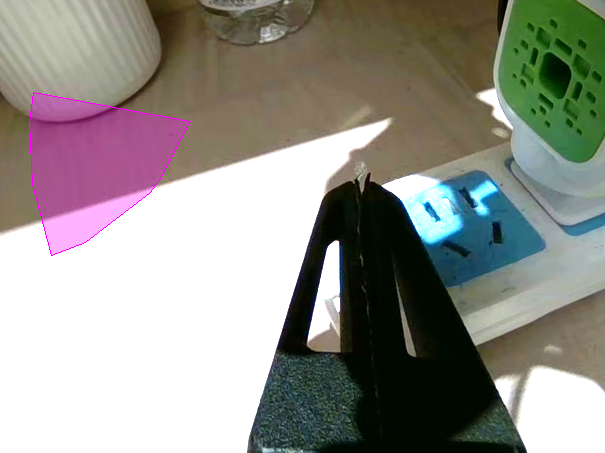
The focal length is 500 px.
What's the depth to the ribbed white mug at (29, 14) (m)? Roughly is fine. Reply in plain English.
The ribbed white mug at (29, 14) sits about 0.24 m away.
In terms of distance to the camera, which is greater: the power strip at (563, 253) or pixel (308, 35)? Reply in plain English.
Pixel (308, 35) is further away.
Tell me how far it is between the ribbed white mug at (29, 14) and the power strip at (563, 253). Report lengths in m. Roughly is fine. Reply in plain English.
About 0.25 m.
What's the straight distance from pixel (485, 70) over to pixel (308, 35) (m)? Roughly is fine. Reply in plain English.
0.11 m or so.
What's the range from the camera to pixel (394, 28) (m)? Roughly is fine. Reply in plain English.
The camera is 0.29 m from pixel (394, 28).
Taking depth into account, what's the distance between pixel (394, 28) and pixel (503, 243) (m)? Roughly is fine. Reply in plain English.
I get 0.18 m.
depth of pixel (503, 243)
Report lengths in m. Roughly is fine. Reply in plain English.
0.16 m or so.
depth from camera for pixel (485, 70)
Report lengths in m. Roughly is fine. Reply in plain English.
Pixel (485, 70) sits about 0.25 m away.
